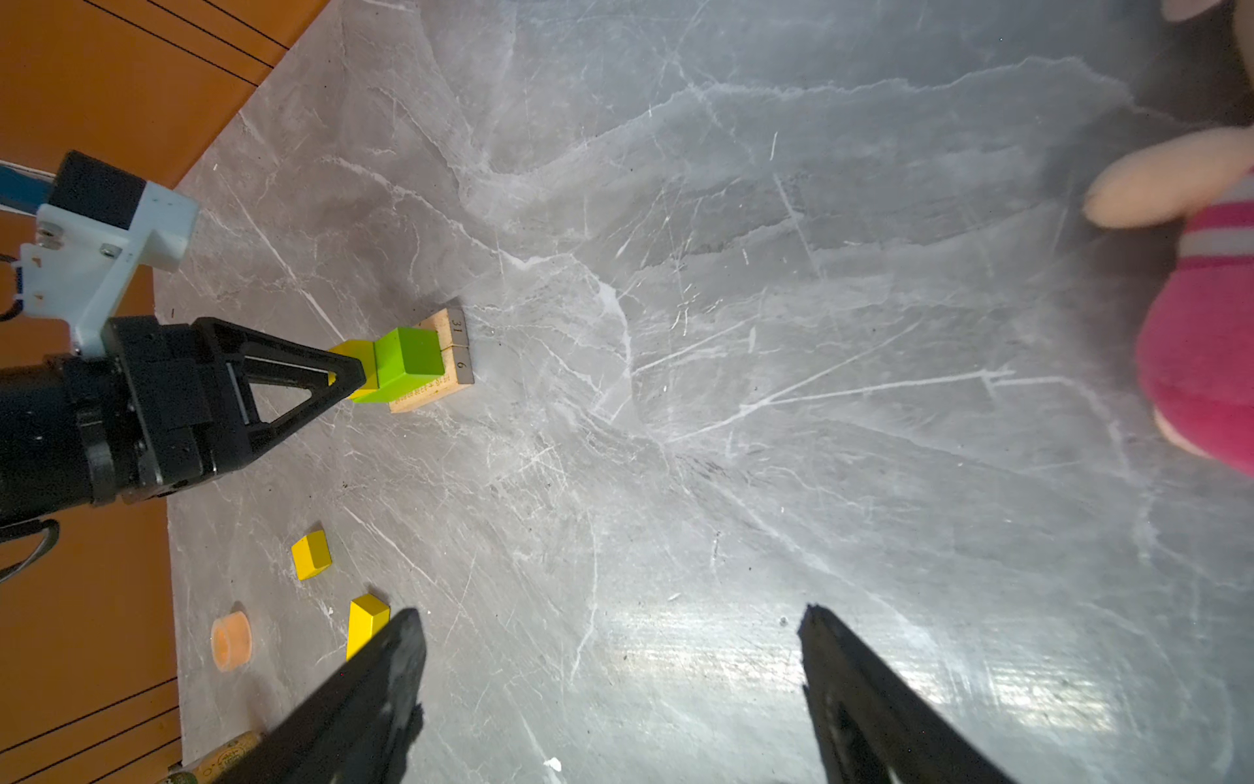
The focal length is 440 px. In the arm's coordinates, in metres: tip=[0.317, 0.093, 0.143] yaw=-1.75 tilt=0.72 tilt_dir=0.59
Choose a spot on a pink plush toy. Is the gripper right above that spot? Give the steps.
Pink plush toy: pixel (1121, 202)
Spot straight below the gripper: (753, 501)
Gap right in the picture ≈ 0.114 m
Gap up in the picture ≈ 0.099 m
Picture right, in the arm's axes = (cos(yaw), sin(yaw)) = (cos(-1.75), sin(-1.75)) = (-0.178, -0.984)
Picture up, in the arm's axes = (-sin(yaw), cos(yaw)) = (0.984, -0.178)
Move = gap right · picture right + gap up · picture up = 0.114 · (-0.178, -0.984) + 0.099 · (0.984, -0.178) = (0.077, -0.130) m
Target = tip + move = (0.317, 0.093) + (0.077, -0.130) = (0.394, -0.037) m
Length of the move = √(0.077² + (-0.130)²) = 0.151 m
Lined up (within 0.02 m)? 0.151 ≥ 0.02, so no
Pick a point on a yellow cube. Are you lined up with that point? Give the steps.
Yellow cube: pixel (368, 613)
Spot straight below the gripper: (753, 501)
Gap right in the picture ≈ -0.285 m
Gap up in the picture ≈ -0.109 m
Picture right, in the arm's axes = (cos(yaw), sin(yaw)) = (cos(-1.75), sin(-1.75)) = (-0.178, -0.984)
Picture up, in the arm's axes = (-sin(yaw), cos(yaw)) = (0.984, -0.178)
Move = gap right · picture right + gap up · picture up = -0.285 · (-0.178, -0.984) + (-0.109) · (0.984, -0.178) = (-0.057, 0.300) m
Target = tip + move = (0.317, 0.093) + (-0.057, 0.300) = (0.260, 0.393) m
Length of the move = √((-0.057)² + 0.300²) = 0.305 m
Lined up (within 0.02 m)? 0.305 ≥ 0.02, so no
